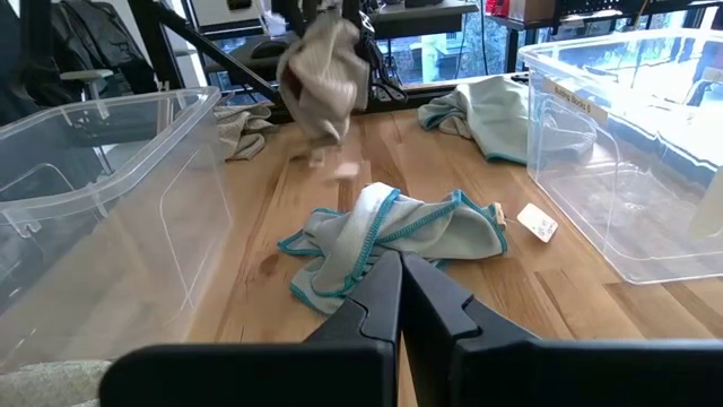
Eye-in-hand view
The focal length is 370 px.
- Where does the towel near (447, 230) sit, left or right, with respect to the gripper?
- Right.
- How far forward along the gripper's axis does the towel near (447, 230) sit relative to the gripper's fingertips in inches?
- About 7.9 in.
